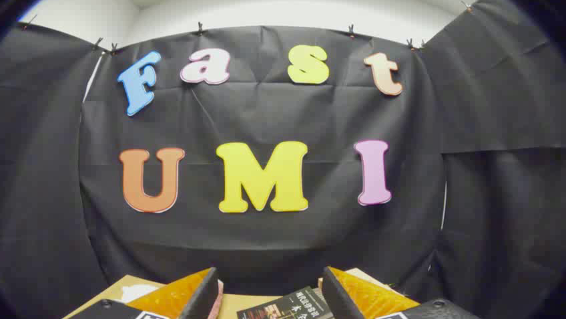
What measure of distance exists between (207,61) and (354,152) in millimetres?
858

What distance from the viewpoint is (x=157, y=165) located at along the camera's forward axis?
81.7 cm

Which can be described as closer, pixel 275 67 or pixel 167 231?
pixel 167 231

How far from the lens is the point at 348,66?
1000 mm

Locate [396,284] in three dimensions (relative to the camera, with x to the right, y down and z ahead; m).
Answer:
(0.567, 0.688, 0.770)

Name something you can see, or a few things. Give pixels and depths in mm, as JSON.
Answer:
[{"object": "dark book", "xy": [281, 315], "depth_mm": 433}]

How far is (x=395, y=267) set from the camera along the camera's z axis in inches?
31.04

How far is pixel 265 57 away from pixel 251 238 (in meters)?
0.947

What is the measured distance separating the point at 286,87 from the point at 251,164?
43.4 cm

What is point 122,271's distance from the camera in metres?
0.682

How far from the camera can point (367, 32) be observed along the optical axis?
105.1 cm

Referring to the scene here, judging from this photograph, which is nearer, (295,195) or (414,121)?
(295,195)

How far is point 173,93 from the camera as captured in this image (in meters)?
0.881

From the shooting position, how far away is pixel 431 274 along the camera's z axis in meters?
0.742

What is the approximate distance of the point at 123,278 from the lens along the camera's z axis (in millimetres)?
595

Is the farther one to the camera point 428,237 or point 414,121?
point 414,121

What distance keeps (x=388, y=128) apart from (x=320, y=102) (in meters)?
0.348

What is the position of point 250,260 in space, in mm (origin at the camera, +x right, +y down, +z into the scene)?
(-125, 445, 741)
